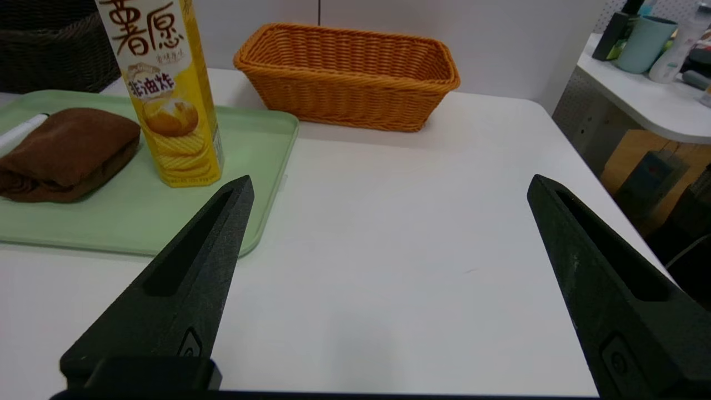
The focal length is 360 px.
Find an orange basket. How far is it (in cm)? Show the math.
Pixel: (344, 76)
Edges: (235, 66), (454, 88)
Size in the image = √((454 - 235)² + (88 - 66)²) = 220 px
Real size ≈ 27.0 cm
Distance = focal length × real size / size in the image = 360 × 27.0 / 220 = 44.2 cm
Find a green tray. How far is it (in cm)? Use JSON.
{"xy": [126, 220], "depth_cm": 34.8}
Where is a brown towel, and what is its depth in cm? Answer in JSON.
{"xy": [78, 149], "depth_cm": 34.5}
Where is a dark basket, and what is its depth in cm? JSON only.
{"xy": [55, 46], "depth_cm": 44.9}
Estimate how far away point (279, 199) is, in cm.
39.1
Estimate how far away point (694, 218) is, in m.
1.157
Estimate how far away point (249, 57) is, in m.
0.487
